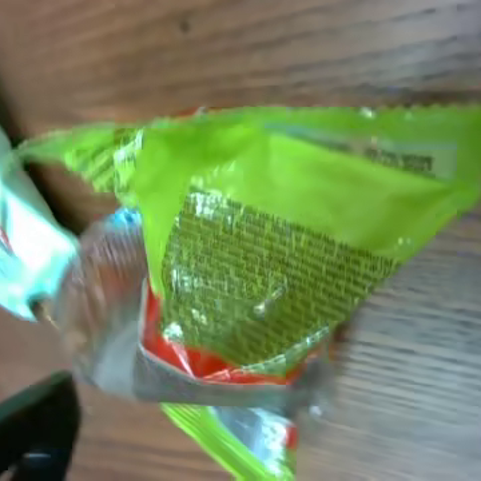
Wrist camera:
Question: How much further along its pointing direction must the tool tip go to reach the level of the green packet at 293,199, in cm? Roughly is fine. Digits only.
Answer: 2

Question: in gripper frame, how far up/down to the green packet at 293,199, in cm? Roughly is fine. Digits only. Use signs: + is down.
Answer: -4

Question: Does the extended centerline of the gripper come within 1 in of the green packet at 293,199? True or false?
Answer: False.

